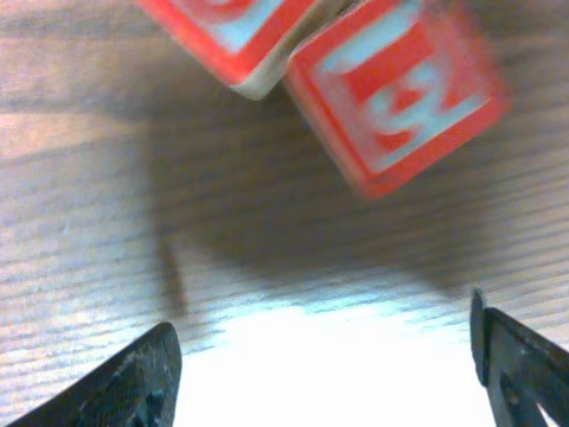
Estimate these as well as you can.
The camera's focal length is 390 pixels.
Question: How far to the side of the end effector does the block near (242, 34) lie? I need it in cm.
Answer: For the block near (242, 34): 1.3 cm to the left.

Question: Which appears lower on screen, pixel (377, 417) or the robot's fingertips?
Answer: In the picture, pixel (377, 417) appears lower than the robot's fingertips.

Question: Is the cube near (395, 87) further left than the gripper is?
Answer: No

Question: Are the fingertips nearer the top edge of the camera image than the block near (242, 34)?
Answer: No.

